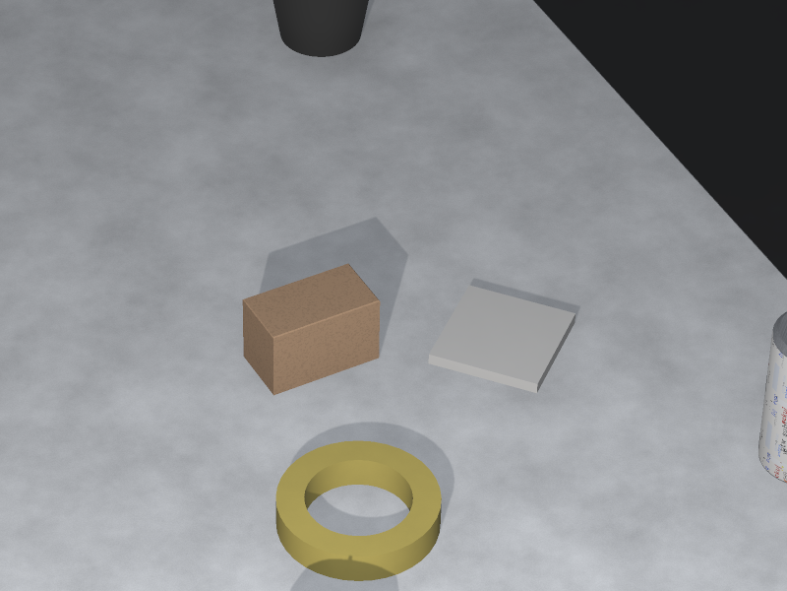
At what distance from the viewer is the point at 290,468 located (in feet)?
7.777

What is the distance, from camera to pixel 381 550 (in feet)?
7.580

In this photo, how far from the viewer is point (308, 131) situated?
2.702m

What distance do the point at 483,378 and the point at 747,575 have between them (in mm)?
268

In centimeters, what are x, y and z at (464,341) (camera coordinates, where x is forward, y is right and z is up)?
(249.8, 5.3, -3.4)

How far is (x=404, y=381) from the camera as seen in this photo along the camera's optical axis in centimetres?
247.7

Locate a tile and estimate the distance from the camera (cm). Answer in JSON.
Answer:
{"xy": [502, 339], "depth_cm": 250.1}

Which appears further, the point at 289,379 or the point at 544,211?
the point at 544,211

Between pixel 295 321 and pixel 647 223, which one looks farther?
pixel 647 223

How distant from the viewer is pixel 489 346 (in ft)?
8.185

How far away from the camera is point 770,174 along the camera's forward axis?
3.796 meters

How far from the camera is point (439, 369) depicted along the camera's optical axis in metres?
2.488

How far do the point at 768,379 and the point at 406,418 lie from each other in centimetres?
26.9

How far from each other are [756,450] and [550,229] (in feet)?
0.933

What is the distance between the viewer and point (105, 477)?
7.857ft

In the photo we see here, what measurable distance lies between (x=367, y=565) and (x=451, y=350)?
238 mm

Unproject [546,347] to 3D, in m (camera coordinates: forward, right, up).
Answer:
(2.495, 0.113, -0.038)

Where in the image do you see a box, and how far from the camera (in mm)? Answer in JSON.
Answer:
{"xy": [311, 328], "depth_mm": 2440}

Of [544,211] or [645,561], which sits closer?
[645,561]
